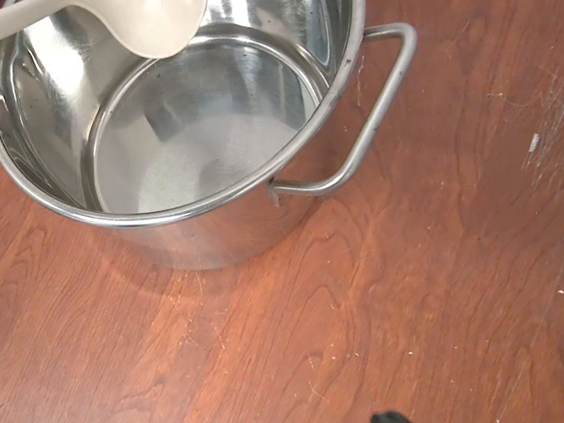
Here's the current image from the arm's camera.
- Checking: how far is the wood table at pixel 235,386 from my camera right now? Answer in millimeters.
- The distance between the lens and the wood table at pixel 235,386 is 358 mm.
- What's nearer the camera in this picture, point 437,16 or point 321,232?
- Between point 437,16 and point 321,232, the one more in the foreground is point 321,232.
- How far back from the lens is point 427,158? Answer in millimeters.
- The z-distance from the camera to point 427,158 is 414 mm.
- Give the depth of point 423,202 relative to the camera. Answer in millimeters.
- Point 423,202 is at a depth of 402 mm.
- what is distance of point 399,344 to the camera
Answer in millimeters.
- The depth at point 399,344 is 369 mm.
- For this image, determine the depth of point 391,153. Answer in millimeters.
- The z-distance from the camera to point 391,153 is 415 mm.
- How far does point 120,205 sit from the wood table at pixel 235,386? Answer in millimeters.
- The segment joining the wood table at pixel 235,386 and point 120,205 has a length of 188 mm.
